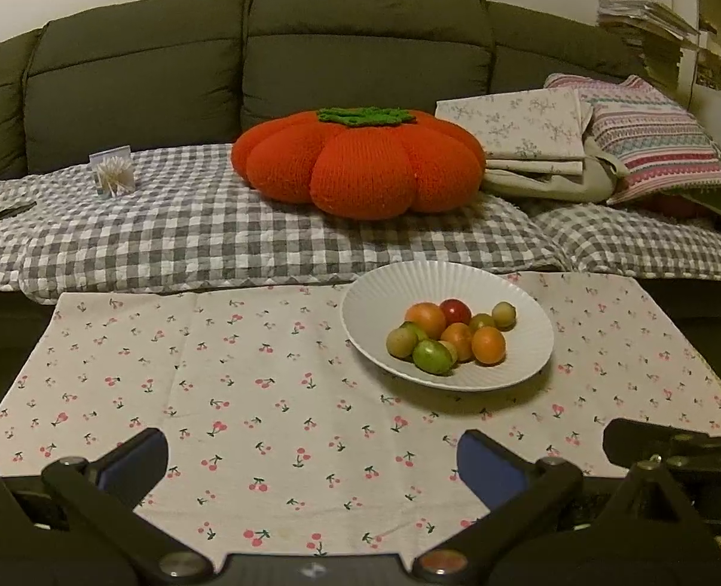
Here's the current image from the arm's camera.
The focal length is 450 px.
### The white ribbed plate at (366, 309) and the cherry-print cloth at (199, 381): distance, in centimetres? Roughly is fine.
Approximately 18 centimetres.

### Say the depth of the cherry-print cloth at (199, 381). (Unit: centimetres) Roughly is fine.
Approximately 39 centimetres.

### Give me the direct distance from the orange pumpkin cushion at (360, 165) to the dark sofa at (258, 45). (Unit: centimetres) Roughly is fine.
Approximately 64 centimetres.

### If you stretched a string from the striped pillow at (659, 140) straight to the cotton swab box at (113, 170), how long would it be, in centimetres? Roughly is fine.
Approximately 97 centimetres.

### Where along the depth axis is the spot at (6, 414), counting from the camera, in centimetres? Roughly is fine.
Approximately 32 centimetres.

